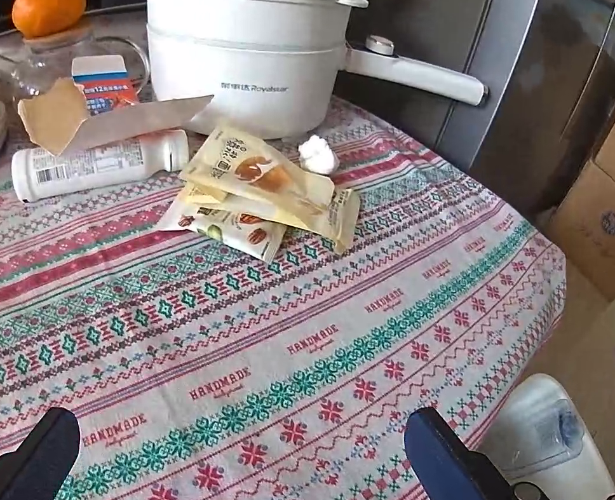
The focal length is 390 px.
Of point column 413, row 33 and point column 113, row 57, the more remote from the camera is point column 413, row 33.
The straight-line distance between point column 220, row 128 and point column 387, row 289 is 0.205 m.
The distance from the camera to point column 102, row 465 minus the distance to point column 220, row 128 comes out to -0.179 m.
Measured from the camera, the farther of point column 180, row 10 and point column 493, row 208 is point column 493, row 208.
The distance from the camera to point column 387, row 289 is 0.305 m.
